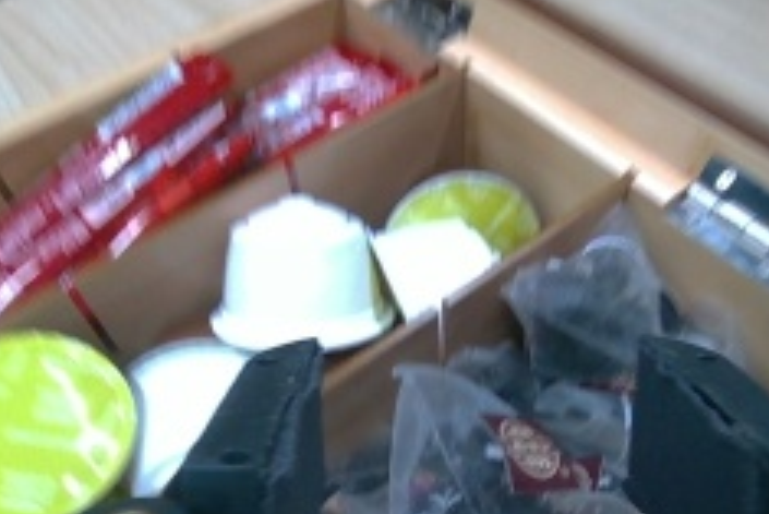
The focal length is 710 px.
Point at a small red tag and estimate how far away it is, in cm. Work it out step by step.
Position in the image: (541, 469)
Edge pixels: (543, 433), (543, 492)
Size in the image = 492 - 433 = 59 px
True size ≈ 1.4 cm
Distance = focal length × true size / size in the image = 710 × 1.4 / 59 = 16.8 cm
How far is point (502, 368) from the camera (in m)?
0.189
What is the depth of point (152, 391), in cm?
18.1
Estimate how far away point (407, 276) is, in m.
0.194
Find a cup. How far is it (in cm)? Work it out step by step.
Position in the image: (299, 293)
Edge pixels: (227, 273), (374, 273)
Size in the image = 374 - 227 = 147 px
True size ≈ 4.0 cm
Distance = focal length × true size / size in the image = 710 × 4.0 / 147 = 19.3 cm
